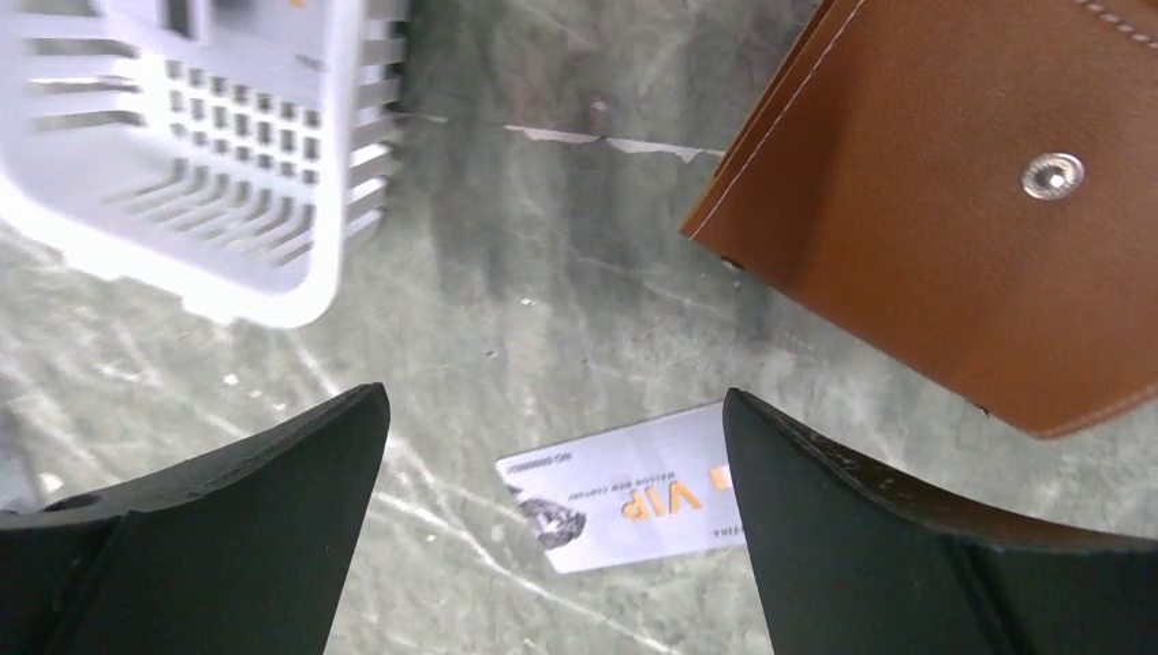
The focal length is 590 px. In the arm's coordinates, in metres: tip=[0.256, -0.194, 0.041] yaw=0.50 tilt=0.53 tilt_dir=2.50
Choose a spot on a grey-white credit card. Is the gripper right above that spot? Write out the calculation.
Grey-white credit card: at (624, 497)
Where the gripper would land: (583, 347)
Error right in the picture: about 0.015 m
Error up in the picture: about -0.055 m
Picture right, in the arm's axes = (cos(yaw), sin(yaw)) = (cos(0.50), sin(0.50)) = (0.878, 0.479)
Picture up, in the arm's axes = (-sin(yaw), cos(yaw)) = (-0.479, 0.878)
Move = error right * picture right + error up * picture up = 0.015 * (0.878, 0.479) + (-0.055) * (-0.479, 0.878) = (0.040, -0.041) m
New position = tip + move = (0.256, -0.194) + (0.040, -0.041) = (0.296, -0.235) m
Length of the move = sqrt(0.040^2 + (-0.041)^2) = 0.057 m
Lined up (within 0.02 m)? 0.057 >= 0.02, so no
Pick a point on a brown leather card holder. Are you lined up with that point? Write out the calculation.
Brown leather card holder: at (930, 197)
Where the gripper would land: (583, 347)
Error right in the picture: about 0.077 m
Error up in the picture: about 0.055 m
Picture right, in the arm's axes = (cos(yaw), sin(yaw)) = (cos(0.50), sin(0.50)) = (0.878, 0.479)
Picture up, in the arm's axes = (-sin(yaw), cos(yaw)) = (-0.479, 0.878)
Move = error right * picture right + error up * picture up = 0.077 * (0.878, 0.479) + 0.055 * (-0.479, 0.878) = (0.041, 0.085) m
New position = tip + move = (0.256, -0.194) + (0.041, 0.085) = (0.297, -0.109) m
Length of the move = sqrt(0.041^2 + 0.085^2) = 0.094 m
Lined up (within 0.02 m)? 0.094 >= 0.02, so no
